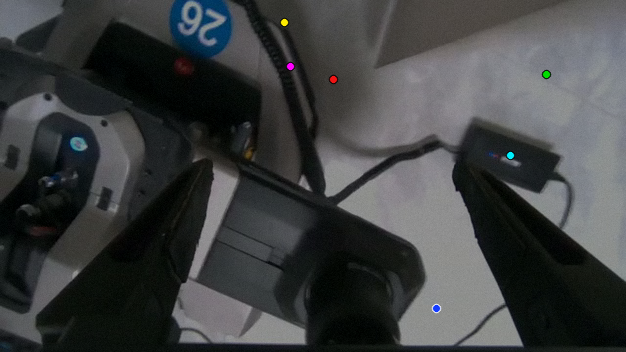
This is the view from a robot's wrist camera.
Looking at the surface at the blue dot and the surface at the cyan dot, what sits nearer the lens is the surface at the cyan dot.
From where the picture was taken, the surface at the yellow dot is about 0.700 m away.
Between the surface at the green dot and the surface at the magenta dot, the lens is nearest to the surface at the magenta dot.
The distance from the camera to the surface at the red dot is 0.737 m.
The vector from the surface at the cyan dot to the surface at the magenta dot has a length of 0.531 m.
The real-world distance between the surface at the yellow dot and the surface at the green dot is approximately 0.585 m.
